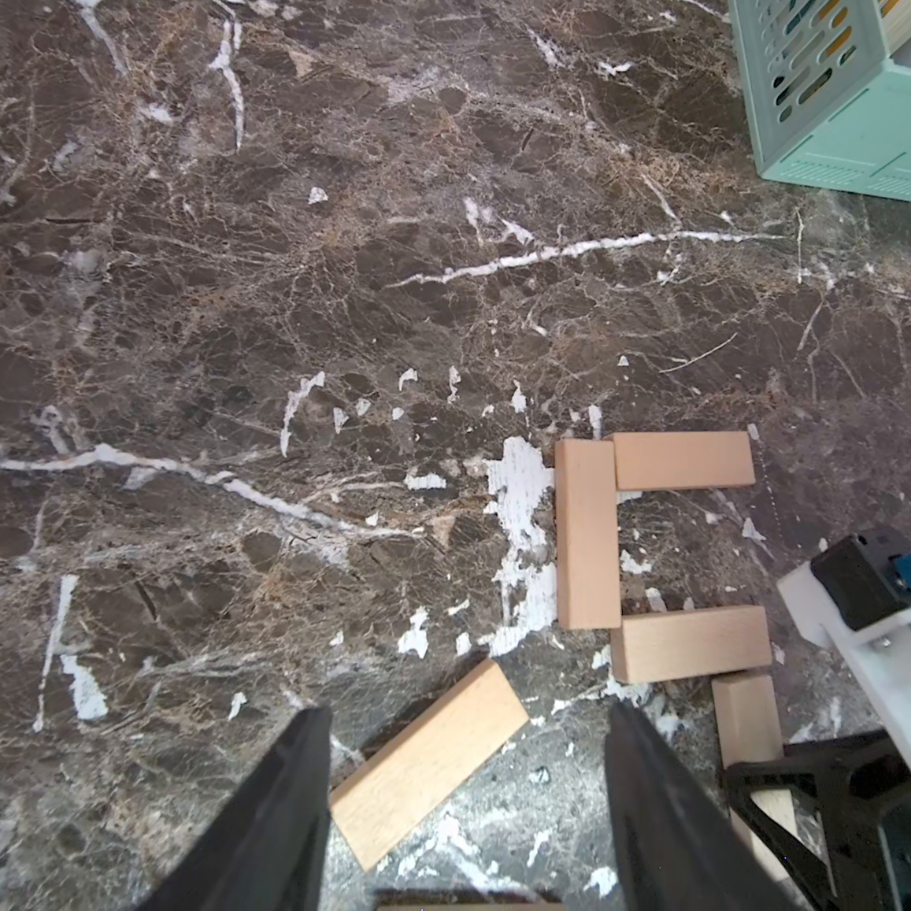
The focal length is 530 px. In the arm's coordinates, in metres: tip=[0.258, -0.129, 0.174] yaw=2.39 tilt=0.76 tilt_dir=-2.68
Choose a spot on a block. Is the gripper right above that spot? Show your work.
Block: at (427, 761)
Spot straight below the gripper: (360, 639)
Offset right in the picture ~ 0.030 m
Offset up in the picture ~ -0.046 m
Picture right, in the arm's axes = (cos(yaw), sin(yaw)) = (cos(2.39), sin(2.39)) = (-0.731, 0.683)
Picture up, in the arm's axes = (-sin(yaw), cos(yaw)) = (-0.683, -0.731)
Move = offset right * picture right + offset up * picture up = 0.030 * (-0.731, 0.683) + (-0.046) * (-0.683, -0.731) = (0.009, 0.054) m
Target = tip + move = (0.258, -0.129) + (0.009, 0.054) = (0.267, -0.075) m
Distance to move = sqrt(0.009**2 + 0.054**2) = 0.055 m
Lined up (within 0.02 m)? 0.055 >= 0.02, so no
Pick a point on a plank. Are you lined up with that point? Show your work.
Plank: at (690, 643)
Spot straight below the gripper: (360, 639)
Offset right in the picture ~ 0.163 m
Offset up in the picture ~ -0.005 m
Picture right, in the arm's axes = (cos(yaw), sin(yaw)) = (cos(2.39), sin(2.39)) = (-0.731, 0.683)
Picture up, in the arm's axes = (-sin(yaw), cos(yaw)) = (-0.683, -0.731)
Move = offset right * picture right + offset up * picture up = 0.163 * (-0.731, 0.683) + (-0.005) * (-0.683, -0.731) = (-0.116, 0.115) m
Target = tip + move = (0.258, -0.129) + (-0.116, 0.115) = (0.142, -0.014) m
Distance to move = sqrt((-0.116)**2 + 0.115**2) = 0.163 m
Lined up (within 0.02 m)? 0.163 >= 0.02, so no
